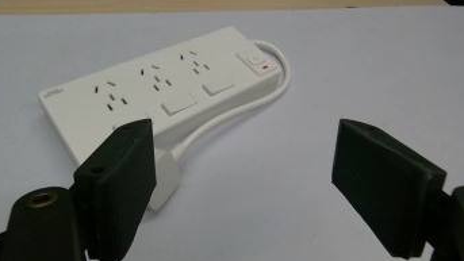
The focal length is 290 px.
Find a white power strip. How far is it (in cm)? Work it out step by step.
Location: (180, 85)
Edges: (61, 135), (273, 61)
Size in pixels = √((273 − 61)² + (135 − 61)²) = 225 px
Real size ≈ 20.7 cm
Distance = focal length × real size / size in pixels = 290 × 20.7 / 225 = 26.7 cm
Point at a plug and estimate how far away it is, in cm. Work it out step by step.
Location: (169, 175)
Edges: (163, 204), (168, 152)
Size in pixels = √((168 − 163)² + (204 − 152)²) = 52 px
Real size ≈ 4.0 cm
Distance = focal length × real size / size in pixels = 290 × 4.0 / 52 = 22.3 cm
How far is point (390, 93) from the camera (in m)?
0.35
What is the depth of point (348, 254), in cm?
22.8
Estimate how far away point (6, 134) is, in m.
0.24
